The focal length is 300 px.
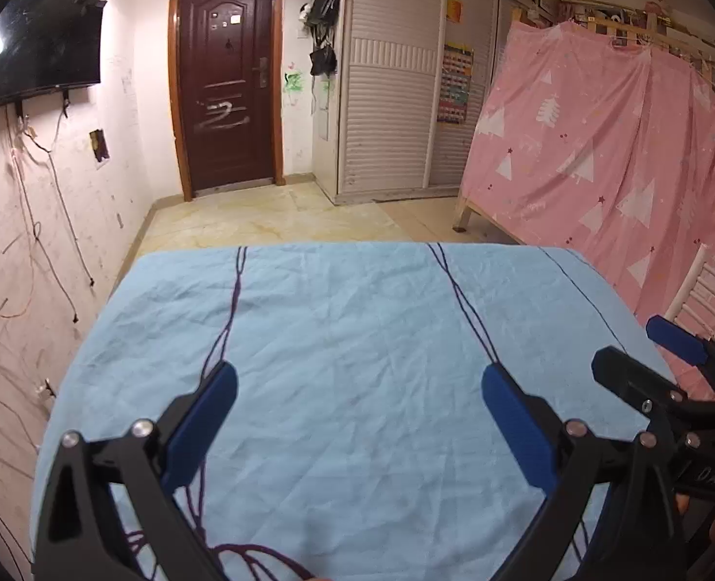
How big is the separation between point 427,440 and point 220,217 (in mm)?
2167

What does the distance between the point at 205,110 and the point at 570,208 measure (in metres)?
2.560

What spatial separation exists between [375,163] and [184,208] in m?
1.562

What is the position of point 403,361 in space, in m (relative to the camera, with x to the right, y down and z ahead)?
(0.032, 0.050, 0.204)

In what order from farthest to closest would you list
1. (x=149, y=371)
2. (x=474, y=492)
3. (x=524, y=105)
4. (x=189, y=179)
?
1. (x=189, y=179)
2. (x=524, y=105)
3. (x=149, y=371)
4. (x=474, y=492)

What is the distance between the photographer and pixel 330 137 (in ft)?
6.290

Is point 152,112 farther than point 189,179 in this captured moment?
No

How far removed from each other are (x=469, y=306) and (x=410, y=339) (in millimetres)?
72

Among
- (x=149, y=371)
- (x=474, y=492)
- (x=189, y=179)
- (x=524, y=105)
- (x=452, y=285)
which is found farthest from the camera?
(x=189, y=179)

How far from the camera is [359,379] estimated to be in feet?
0.624

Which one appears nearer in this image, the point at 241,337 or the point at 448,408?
the point at 448,408

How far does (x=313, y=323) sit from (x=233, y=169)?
2.499 m

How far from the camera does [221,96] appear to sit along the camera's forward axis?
1.820 meters

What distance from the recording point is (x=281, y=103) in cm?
202.0

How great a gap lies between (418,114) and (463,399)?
87.34 inches

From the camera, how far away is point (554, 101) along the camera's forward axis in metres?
1.053

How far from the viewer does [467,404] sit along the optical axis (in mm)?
177

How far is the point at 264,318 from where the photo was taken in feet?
0.743

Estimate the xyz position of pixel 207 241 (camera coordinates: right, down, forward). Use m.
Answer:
(-0.949, -0.304, 1.708)

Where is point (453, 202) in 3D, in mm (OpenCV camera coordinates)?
(809, -742, 2368)

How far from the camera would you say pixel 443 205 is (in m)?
2.283

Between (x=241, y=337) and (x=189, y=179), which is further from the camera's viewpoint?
(x=189, y=179)

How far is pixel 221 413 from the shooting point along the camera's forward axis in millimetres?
94
